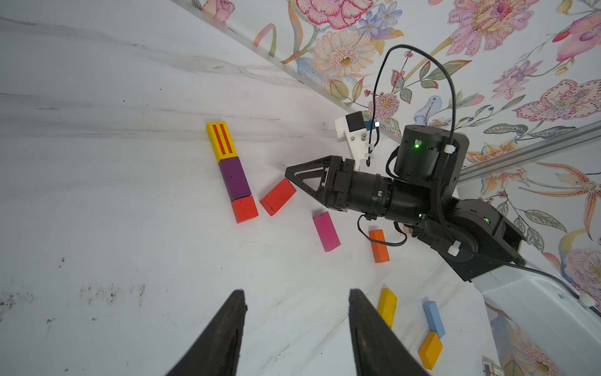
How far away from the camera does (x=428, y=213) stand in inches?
9.97

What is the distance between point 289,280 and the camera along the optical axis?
0.319m

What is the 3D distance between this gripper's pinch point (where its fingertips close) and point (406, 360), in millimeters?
47

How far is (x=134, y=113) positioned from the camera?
279mm

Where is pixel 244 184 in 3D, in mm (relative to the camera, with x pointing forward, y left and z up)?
(315, 79, -2)

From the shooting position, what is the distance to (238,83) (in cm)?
38.5

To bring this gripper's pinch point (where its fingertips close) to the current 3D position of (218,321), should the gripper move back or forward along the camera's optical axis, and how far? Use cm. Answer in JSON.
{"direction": "back", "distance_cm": 2.1}

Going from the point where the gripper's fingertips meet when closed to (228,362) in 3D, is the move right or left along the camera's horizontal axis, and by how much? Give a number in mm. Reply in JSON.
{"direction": "left", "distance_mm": 26}

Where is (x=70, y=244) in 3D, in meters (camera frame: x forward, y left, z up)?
(0.211, 0.228, -0.058)

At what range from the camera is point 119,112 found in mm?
270

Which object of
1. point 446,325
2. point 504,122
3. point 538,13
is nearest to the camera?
point 538,13

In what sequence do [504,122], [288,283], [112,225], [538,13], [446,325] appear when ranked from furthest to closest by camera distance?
1. [504,122]
2. [446,325]
3. [538,13]
4. [288,283]
5. [112,225]

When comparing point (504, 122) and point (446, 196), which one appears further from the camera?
point (504, 122)

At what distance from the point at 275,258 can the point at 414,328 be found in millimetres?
334

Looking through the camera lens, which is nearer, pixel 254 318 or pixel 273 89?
pixel 254 318

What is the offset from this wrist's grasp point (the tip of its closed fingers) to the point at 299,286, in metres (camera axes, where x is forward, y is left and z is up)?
(0.228, -0.002, -0.098)

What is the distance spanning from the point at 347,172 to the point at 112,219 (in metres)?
0.283

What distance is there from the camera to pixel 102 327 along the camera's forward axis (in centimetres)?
20.5

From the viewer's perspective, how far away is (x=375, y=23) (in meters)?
0.425

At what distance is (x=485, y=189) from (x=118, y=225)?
100.4 cm

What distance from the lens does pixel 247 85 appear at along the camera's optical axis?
1.296ft

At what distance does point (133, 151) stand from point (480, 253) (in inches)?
16.31

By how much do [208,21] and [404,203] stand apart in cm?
46.9

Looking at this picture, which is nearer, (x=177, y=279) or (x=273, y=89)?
(x=177, y=279)

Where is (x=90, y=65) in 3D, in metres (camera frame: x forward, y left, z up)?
(0.269, 0.267, 0.142)

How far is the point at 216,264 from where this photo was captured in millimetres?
274

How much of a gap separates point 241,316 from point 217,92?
350 millimetres
